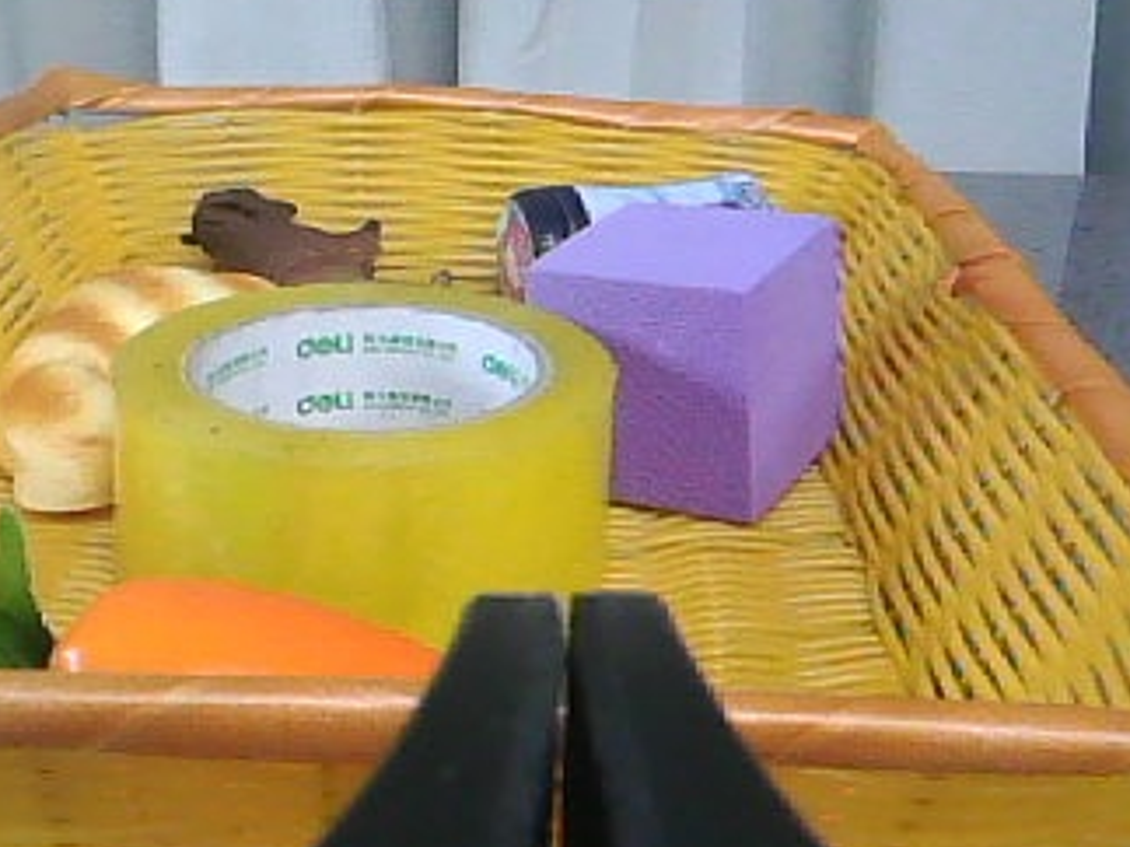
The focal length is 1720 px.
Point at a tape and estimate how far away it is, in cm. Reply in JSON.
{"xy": [390, 453], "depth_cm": 32.4}
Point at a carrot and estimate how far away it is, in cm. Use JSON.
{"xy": [211, 628], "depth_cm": 28.0}
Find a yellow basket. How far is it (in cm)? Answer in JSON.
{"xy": [1005, 645], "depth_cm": 31.5}
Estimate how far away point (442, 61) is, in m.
0.74
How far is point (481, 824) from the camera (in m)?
0.08
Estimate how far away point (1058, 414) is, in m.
0.35
